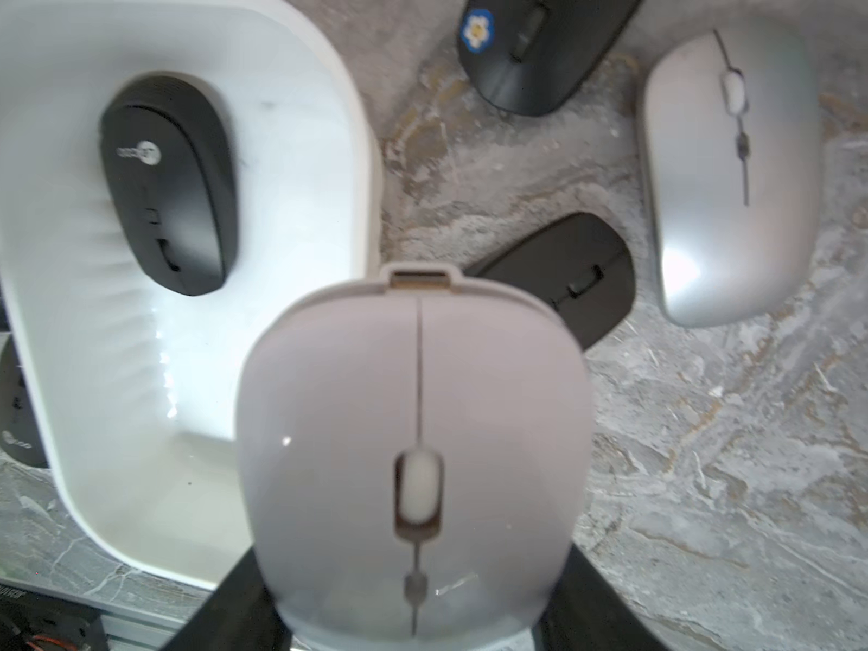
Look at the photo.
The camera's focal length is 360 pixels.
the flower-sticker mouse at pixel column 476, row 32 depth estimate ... 144mm.
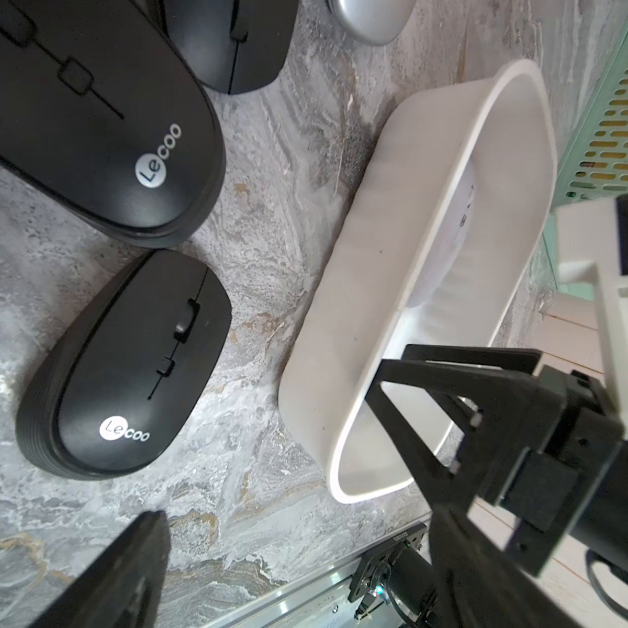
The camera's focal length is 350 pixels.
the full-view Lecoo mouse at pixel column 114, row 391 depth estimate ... 128mm.
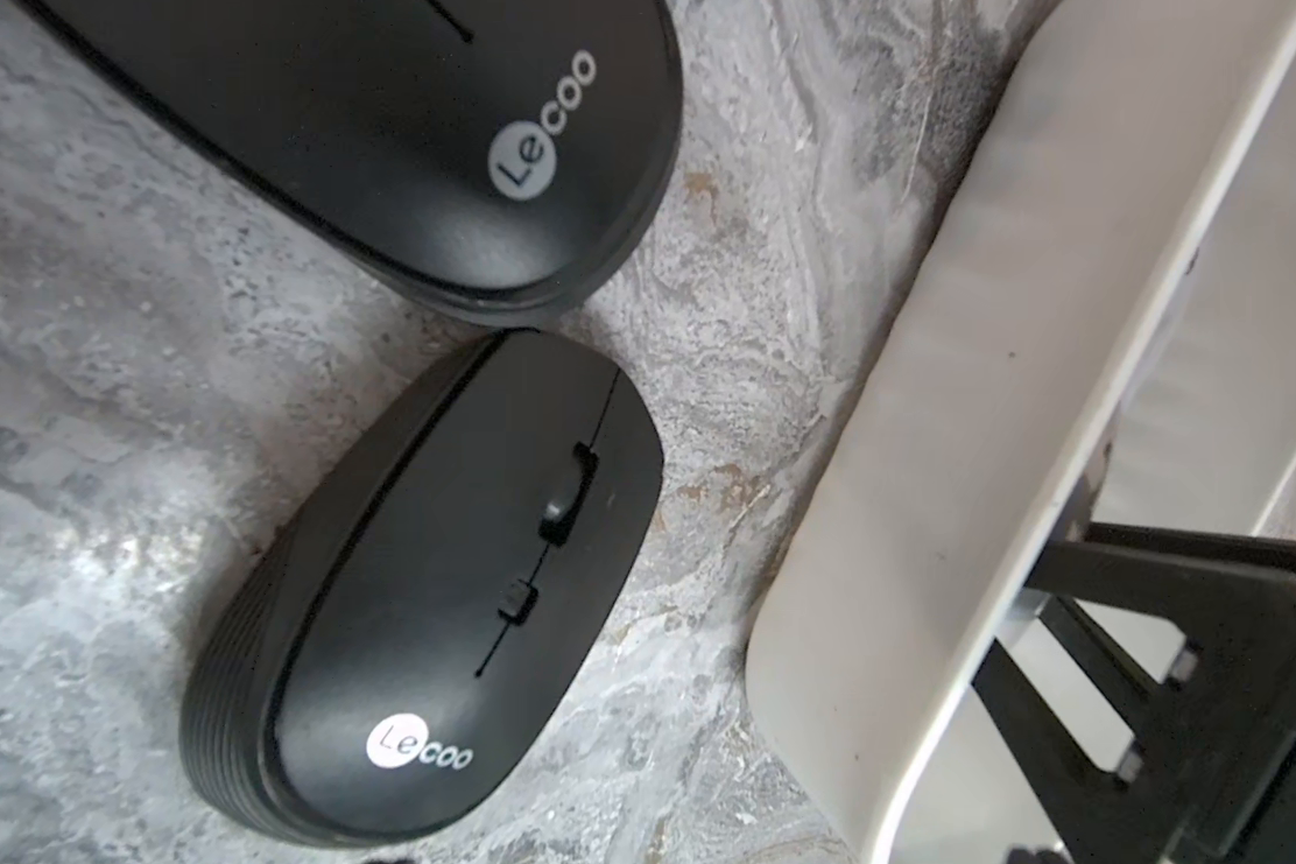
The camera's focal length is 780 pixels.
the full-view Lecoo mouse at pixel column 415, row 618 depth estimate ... 124mm.
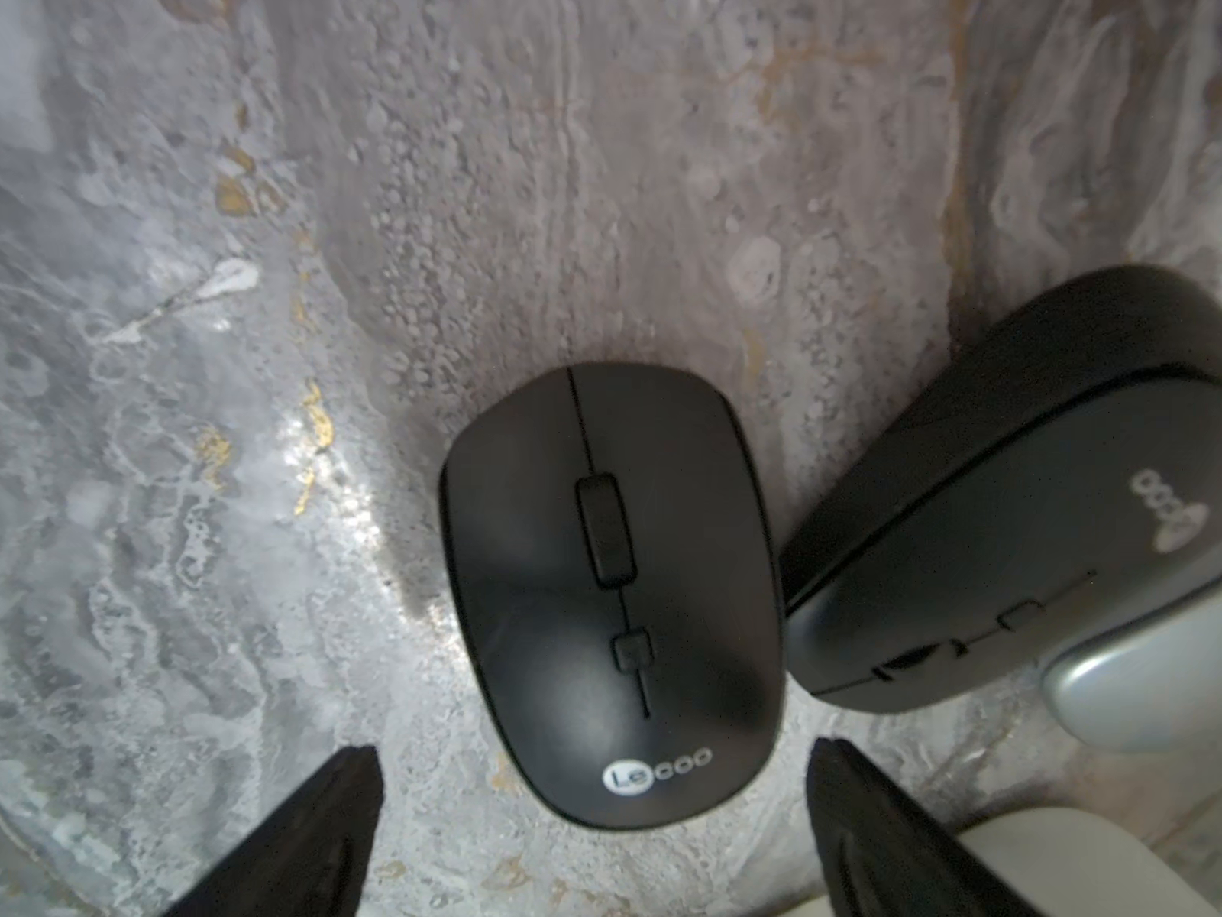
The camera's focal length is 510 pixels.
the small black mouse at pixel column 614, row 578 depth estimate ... 84mm.
